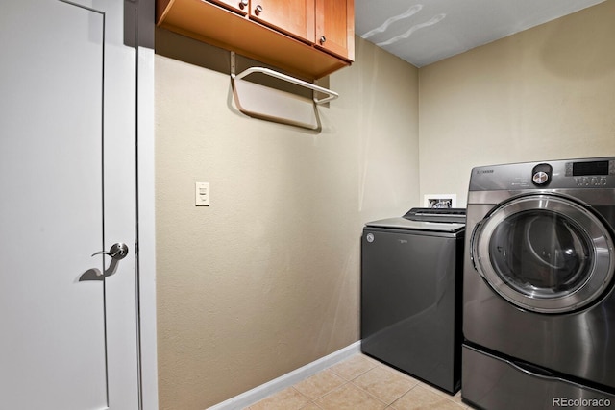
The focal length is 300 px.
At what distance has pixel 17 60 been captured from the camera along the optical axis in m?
1.10

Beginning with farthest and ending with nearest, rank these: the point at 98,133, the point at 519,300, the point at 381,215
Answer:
the point at 381,215 → the point at 519,300 → the point at 98,133

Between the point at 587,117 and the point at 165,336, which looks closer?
the point at 165,336

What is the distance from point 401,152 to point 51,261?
2442 mm

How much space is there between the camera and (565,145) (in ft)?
6.73

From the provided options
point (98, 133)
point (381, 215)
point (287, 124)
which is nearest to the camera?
point (98, 133)

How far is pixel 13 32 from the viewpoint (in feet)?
3.61

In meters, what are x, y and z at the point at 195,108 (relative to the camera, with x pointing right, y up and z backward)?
(-0.56, 0.49, -1.50)

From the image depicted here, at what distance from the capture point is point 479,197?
1686mm

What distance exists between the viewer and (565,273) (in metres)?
1.45

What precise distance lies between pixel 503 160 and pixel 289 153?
1.70 meters

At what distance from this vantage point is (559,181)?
4.73 ft

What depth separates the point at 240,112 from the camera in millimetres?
1655

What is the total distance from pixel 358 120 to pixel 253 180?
3.41ft

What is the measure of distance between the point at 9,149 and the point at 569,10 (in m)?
3.13

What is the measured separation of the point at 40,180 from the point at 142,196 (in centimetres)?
35

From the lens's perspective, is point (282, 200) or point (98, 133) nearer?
point (98, 133)

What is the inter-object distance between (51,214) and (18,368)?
58 cm

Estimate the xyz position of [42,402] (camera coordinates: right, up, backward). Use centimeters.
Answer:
(-104, -77, -117)

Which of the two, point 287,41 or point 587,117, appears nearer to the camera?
point 287,41

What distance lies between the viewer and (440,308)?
6.00 feet

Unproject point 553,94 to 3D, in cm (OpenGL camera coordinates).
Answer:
(171, 77, -209)

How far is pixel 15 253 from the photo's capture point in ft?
3.64
